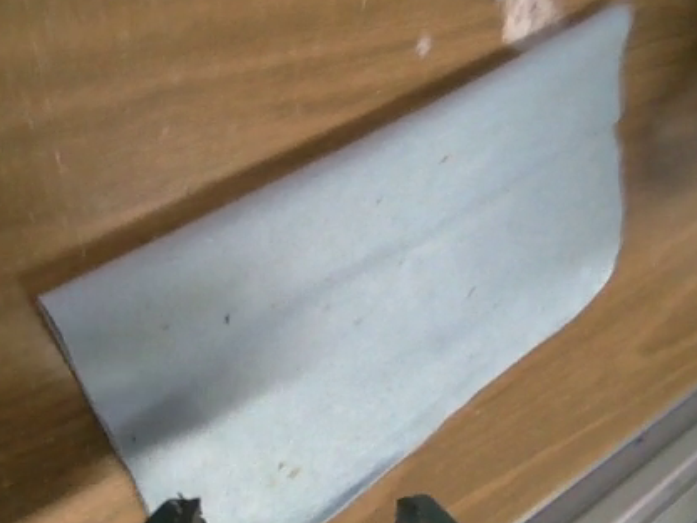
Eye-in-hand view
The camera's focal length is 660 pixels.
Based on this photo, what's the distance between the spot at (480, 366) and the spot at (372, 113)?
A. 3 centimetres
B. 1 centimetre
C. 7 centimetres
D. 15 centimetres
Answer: C
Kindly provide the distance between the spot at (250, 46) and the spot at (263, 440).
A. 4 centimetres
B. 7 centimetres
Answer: B
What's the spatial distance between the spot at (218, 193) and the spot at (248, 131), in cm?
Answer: 1 centimetre
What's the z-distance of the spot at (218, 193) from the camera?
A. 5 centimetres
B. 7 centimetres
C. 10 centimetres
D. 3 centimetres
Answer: C
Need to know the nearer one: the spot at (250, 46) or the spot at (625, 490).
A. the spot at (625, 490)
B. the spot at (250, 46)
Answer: B
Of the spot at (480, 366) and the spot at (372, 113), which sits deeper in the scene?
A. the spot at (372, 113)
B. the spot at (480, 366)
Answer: B
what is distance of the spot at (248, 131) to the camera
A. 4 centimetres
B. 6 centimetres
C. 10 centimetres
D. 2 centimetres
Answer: C
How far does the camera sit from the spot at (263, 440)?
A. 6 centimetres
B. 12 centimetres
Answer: B
